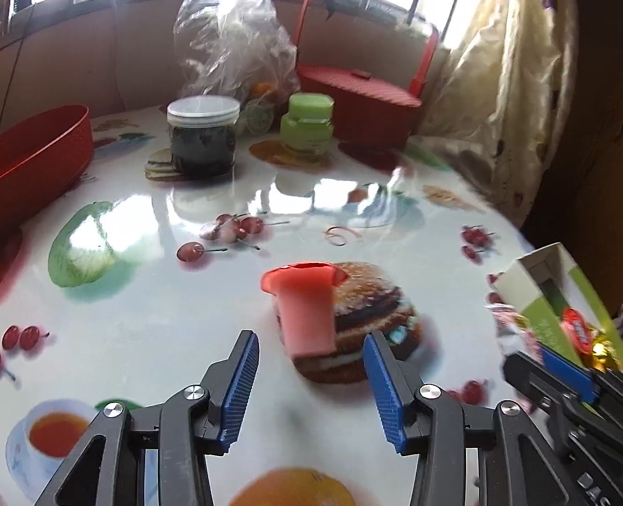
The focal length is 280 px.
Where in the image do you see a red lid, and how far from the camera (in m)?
(306, 310), 0.136 m

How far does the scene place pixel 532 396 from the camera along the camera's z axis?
9.4 cm

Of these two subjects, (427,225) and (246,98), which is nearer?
(427,225)

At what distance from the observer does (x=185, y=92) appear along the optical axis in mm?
284

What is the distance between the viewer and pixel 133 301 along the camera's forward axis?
0.144 m

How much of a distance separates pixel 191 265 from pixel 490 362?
0.723 ft

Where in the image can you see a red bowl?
[23, 165]

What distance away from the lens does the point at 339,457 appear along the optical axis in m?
0.110

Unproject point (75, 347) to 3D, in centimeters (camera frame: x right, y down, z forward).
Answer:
(-13.6, 5.2, 11.2)

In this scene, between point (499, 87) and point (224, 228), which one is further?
point (499, 87)

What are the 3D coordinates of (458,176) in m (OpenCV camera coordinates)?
(0.226, -0.121, 0.381)

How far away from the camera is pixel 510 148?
0.522m

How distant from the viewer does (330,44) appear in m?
0.440

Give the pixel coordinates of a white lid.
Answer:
[204,107]

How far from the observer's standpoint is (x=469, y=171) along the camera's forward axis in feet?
1.893

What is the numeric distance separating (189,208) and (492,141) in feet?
2.222

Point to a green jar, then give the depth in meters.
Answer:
(307,122), 0.282 meters

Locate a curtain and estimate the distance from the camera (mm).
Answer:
(503,88), 470 mm

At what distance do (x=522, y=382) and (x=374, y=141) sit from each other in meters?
0.350

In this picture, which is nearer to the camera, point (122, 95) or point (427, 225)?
point (427, 225)

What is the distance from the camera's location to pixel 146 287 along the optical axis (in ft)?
0.501

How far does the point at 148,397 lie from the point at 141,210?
149 mm

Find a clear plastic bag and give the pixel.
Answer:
[238, 42]
